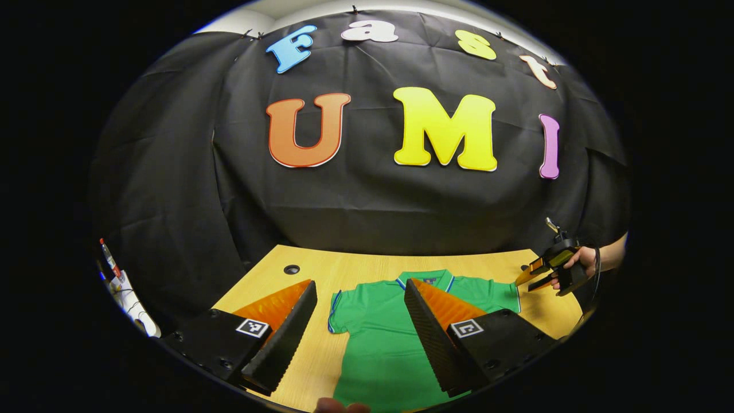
Which is nearer to us in this shot, pixel <295, 261> or pixel <446, 308>?
=> pixel <446, 308>
Depth reading at pixel <332, 331>?
=> 28.7 cm
For this image, determine the depth of pixel <288, 176>.
=> 55.4 cm
